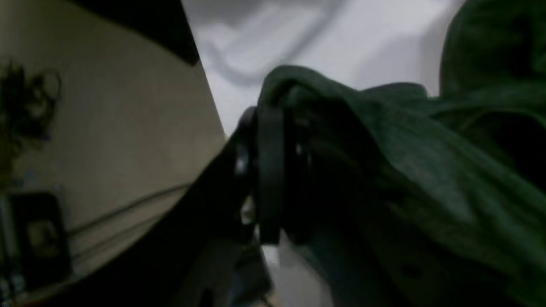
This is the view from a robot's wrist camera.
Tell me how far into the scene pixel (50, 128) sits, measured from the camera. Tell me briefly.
Around 1.74 metres.
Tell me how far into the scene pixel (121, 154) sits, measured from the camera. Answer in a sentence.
I'd estimate 1.46 metres.
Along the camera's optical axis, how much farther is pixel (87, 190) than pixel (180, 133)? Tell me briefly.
Approximately 0.29 metres.
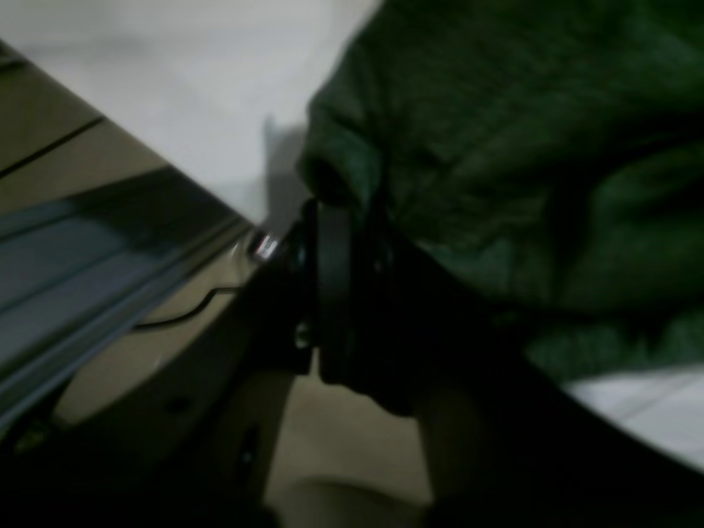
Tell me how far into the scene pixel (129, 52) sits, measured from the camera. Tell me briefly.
Around 0.13 metres.
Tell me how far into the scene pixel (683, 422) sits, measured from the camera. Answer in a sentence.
I'd estimate 0.15 metres.
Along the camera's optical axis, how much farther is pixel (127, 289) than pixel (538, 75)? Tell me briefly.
Approximately 0.09 metres.
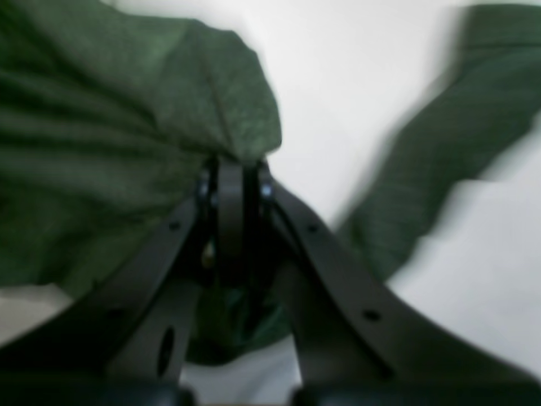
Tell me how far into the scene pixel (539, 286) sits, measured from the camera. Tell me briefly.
Around 0.24 metres.
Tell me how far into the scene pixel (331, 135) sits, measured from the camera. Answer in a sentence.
I'd estimate 0.19 metres.
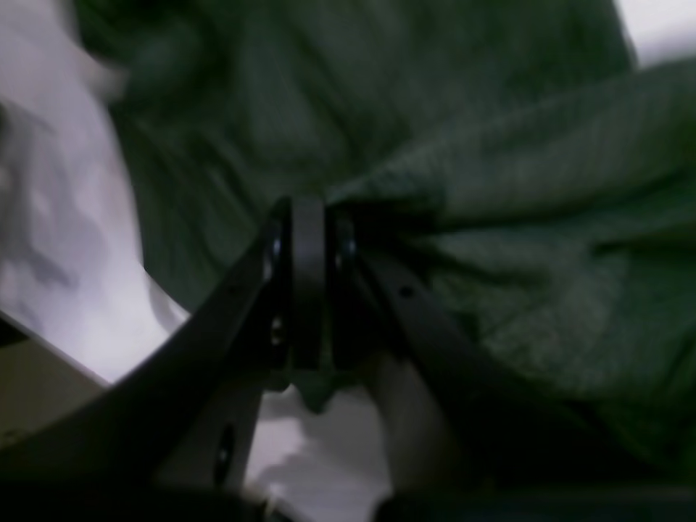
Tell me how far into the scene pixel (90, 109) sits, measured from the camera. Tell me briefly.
Around 0.22 metres.
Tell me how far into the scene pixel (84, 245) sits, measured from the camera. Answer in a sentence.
I'd estimate 0.25 metres.
